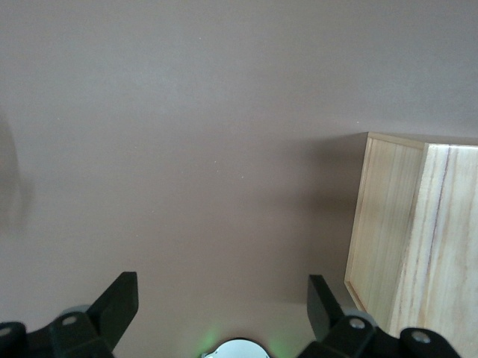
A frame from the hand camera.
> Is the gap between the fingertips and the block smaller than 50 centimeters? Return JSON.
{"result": true}
